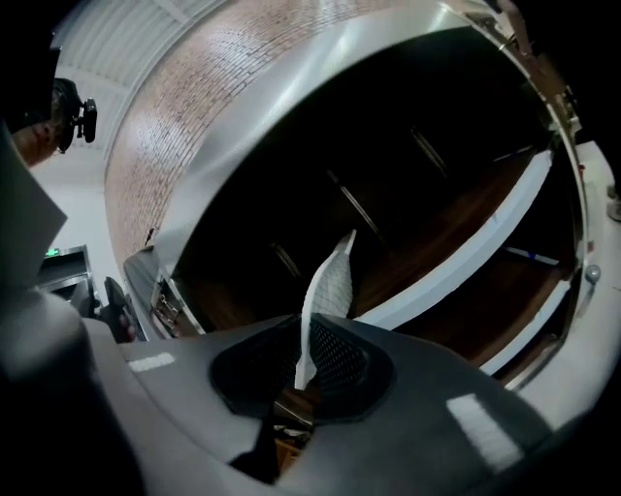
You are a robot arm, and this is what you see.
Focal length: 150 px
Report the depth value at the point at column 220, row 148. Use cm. Approx. 15.8 cm.
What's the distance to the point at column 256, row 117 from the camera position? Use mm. Approx. 142 mm.
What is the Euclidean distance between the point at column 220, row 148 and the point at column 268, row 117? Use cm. Approx. 7.5 cm.
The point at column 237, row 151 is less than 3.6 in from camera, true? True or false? False.
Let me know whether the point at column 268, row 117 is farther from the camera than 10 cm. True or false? True.
